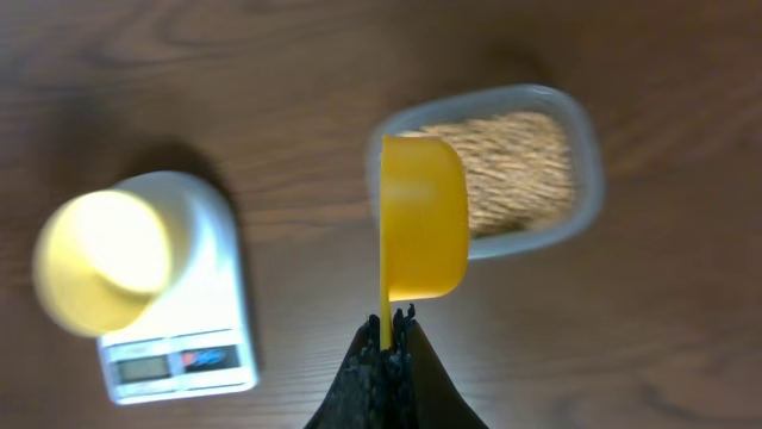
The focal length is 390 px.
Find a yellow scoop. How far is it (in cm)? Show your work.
Pixel: (422, 192)
Endpoints: (380, 242), (468, 241)
Span in the image = √((468 − 380)² + (242 − 241)²) = 88 px
Physical span ≈ 2.9 cm
Distance from the camera = focal length × physical span / span in the image = 390 × 2.9 / 88 = 12.9 cm
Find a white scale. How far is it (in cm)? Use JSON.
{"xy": [179, 355], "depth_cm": 37.4}
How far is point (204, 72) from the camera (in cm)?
40.4
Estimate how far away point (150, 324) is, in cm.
37.5
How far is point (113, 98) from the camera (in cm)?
41.9
